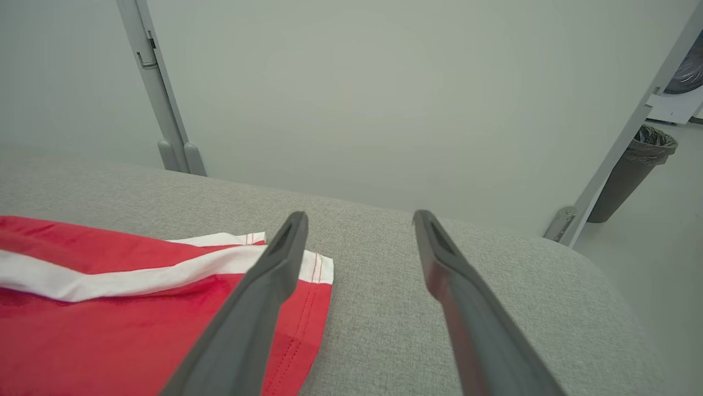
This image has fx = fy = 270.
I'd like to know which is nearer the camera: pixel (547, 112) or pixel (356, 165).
Pixel (547, 112) is the nearer one.
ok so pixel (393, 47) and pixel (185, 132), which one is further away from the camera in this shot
It would be pixel (185, 132).
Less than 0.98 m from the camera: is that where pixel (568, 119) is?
yes
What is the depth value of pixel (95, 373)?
It's about 0.139 m away.
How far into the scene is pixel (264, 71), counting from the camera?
Approximately 0.543 m.
